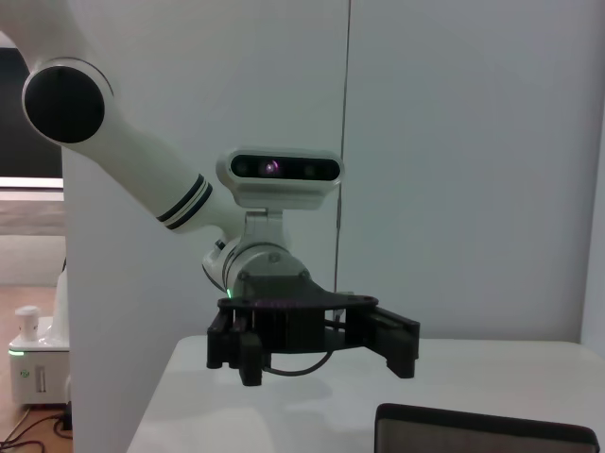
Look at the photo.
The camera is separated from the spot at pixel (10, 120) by 356.9cm.
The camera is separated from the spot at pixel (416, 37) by 76.0cm.
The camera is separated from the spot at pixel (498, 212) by 81.5cm.
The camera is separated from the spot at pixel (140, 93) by 75.4cm.
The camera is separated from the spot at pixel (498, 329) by 84.7cm.
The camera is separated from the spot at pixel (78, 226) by 79.0cm.
